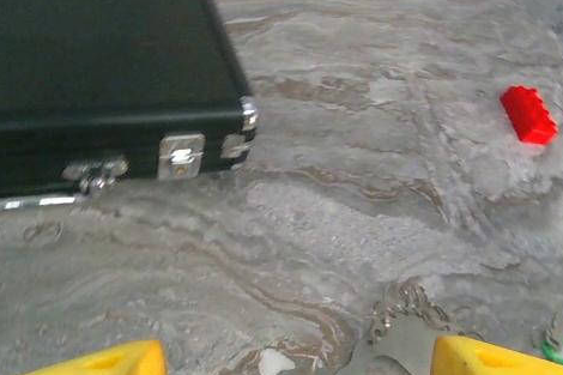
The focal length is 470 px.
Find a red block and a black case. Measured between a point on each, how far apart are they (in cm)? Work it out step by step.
Red block: at (536, 127), depth ≈ 46.5 cm
Black case: at (70, 66), depth ≈ 27.6 cm
Gap in the image plane ≈ 37.5 cm
Depth gap = 46.5 - 27.6 = 18.9 cm
Straight-line distance = √(gap in the image plane² + depth gap²) = √(37.5² + 18.9²) = 42.0 cm
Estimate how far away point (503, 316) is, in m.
0.34
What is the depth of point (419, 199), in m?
0.39
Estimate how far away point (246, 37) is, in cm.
44.8
